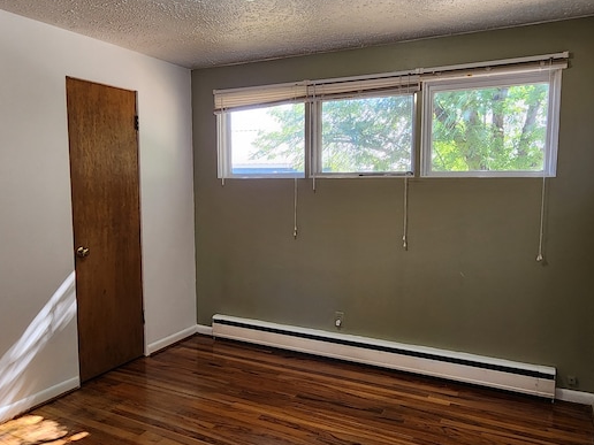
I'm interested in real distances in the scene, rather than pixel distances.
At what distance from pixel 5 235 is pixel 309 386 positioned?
2.24 m

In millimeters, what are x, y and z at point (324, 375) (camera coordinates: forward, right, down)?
(3436, 204, 1168)

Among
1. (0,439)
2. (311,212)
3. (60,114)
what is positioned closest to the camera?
(0,439)

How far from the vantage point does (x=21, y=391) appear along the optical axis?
2.85 meters

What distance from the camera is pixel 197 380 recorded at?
132 inches

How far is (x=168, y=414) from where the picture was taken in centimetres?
284

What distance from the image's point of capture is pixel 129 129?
357 cm

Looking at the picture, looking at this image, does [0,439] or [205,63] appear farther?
[205,63]

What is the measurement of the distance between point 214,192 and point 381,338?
6.46 feet

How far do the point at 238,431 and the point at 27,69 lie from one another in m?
2.59

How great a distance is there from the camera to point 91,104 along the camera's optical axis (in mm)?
3241

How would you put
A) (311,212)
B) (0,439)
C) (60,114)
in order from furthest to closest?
1. (311,212)
2. (60,114)
3. (0,439)

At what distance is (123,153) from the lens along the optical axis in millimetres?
3522

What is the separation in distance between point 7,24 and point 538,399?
4133 millimetres

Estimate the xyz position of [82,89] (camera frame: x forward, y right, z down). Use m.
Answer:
(3.17, -1.53, -0.95)

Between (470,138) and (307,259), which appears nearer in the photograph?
(470,138)

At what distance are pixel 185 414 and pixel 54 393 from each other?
3.22 ft

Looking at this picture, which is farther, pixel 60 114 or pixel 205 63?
pixel 205 63

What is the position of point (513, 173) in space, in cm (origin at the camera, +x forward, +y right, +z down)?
(309, 147, -34)

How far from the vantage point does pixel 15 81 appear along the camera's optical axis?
8.96 ft

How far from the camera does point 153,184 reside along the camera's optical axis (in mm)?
3822

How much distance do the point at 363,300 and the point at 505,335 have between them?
104 centimetres

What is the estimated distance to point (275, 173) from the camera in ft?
12.9
